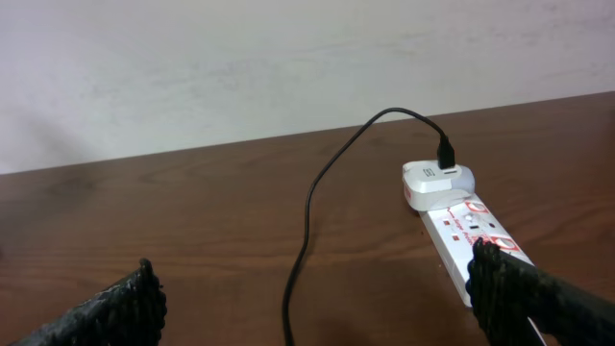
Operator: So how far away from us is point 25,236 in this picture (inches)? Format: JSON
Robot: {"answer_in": 18.1}
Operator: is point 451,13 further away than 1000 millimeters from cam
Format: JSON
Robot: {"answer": false}
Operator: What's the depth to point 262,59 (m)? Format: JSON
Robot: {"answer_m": 0.554}
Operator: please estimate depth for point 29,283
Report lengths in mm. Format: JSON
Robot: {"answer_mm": 373}
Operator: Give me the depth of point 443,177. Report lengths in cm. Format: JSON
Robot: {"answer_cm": 32.4}
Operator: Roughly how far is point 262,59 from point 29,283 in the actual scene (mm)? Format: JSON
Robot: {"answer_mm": 460}
